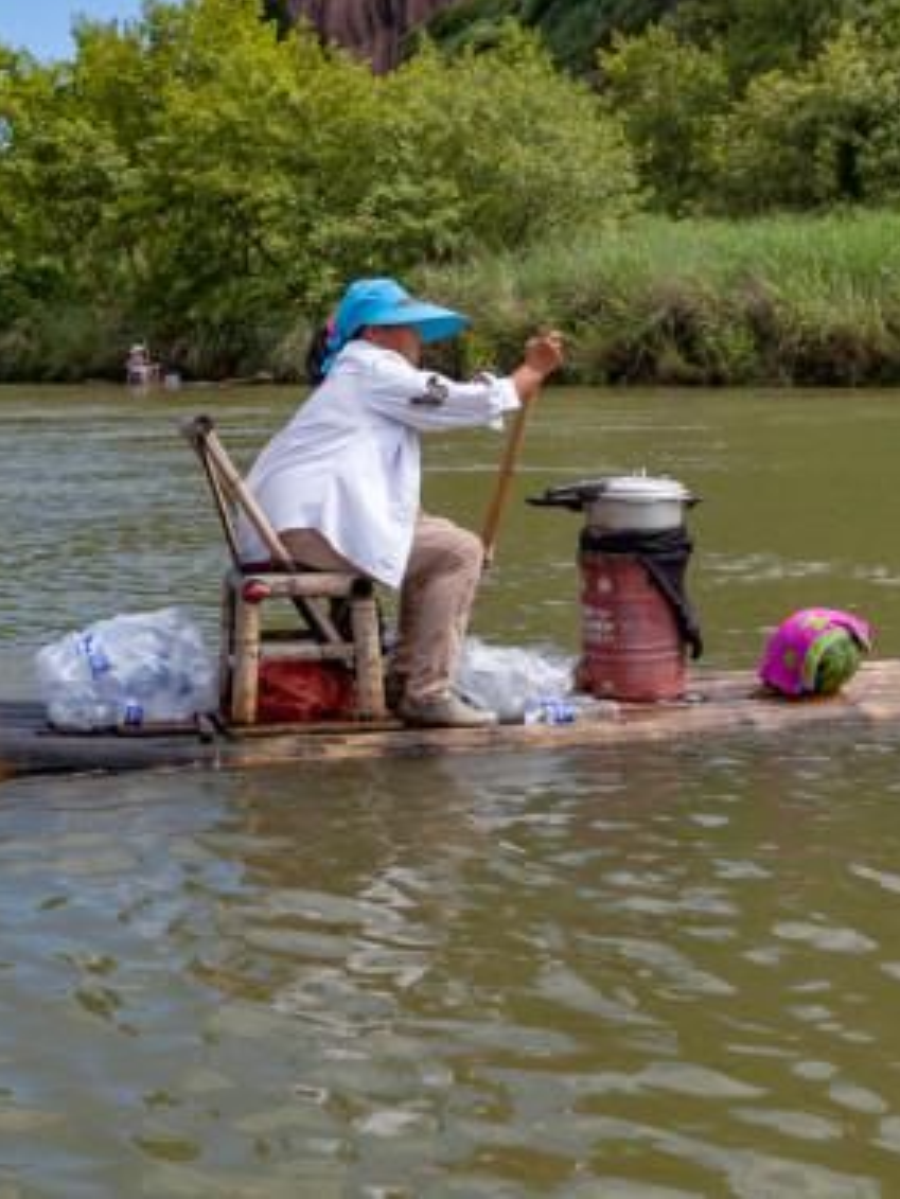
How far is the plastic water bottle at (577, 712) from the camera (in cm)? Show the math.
Opposite edges: (522, 713), (620, 708)
Actual span ≈ 38.4 cm
Span in pixels = sqrt((620 - 522)^2 + (713 - 708)^2) = 98 px
Focal length ≈ 1780 px
Distance = focal length * actual span / span in pixels = 1780 * 38.4 / 98 = 697.5 cm
